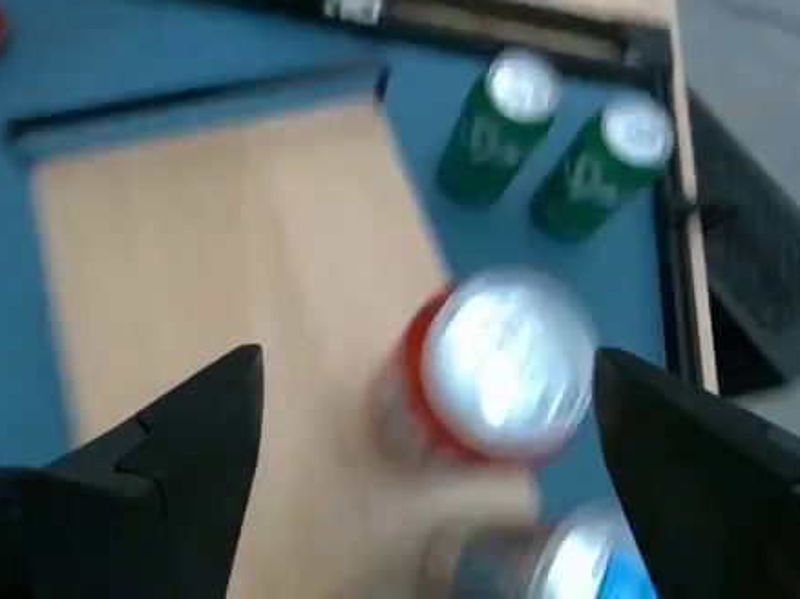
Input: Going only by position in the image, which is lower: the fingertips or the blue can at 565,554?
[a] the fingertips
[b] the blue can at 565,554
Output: [b] the blue can at 565,554
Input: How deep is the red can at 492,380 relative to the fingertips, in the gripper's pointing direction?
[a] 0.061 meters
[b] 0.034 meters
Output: [a] 0.061 meters
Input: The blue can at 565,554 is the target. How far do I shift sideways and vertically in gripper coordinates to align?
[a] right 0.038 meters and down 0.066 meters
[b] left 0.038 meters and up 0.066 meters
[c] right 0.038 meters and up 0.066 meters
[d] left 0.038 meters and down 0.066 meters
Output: [a] right 0.038 meters and down 0.066 meters
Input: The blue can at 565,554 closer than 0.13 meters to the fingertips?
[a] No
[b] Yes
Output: [b] Yes
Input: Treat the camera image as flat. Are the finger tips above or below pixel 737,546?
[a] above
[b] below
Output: [a] above
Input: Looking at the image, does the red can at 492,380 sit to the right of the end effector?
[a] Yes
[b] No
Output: [a] Yes
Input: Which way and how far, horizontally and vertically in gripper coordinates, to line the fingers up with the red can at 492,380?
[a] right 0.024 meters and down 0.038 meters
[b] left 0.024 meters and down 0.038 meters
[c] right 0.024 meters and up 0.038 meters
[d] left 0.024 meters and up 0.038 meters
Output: [a] right 0.024 meters and down 0.038 meters
